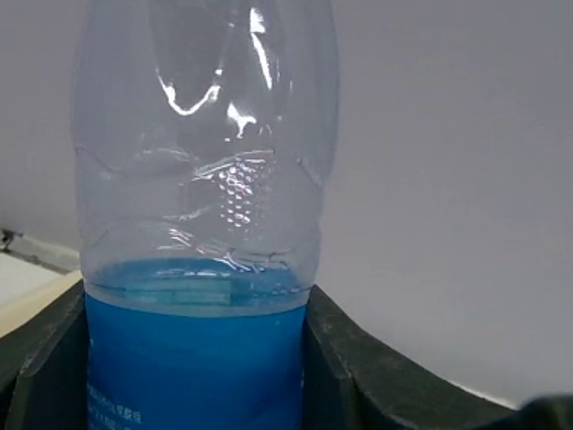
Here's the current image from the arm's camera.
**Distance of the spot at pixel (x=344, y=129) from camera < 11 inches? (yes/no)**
no

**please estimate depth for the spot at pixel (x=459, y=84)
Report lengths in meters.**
~0.469 meters

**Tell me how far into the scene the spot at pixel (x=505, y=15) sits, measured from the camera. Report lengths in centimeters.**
~43.2 centimeters

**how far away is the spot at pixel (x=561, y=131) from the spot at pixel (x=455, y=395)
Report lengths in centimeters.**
~44.8 centimeters

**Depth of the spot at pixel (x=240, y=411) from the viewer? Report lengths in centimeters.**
~10.6 centimeters

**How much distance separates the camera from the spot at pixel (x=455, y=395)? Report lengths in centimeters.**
~8.1 centimeters

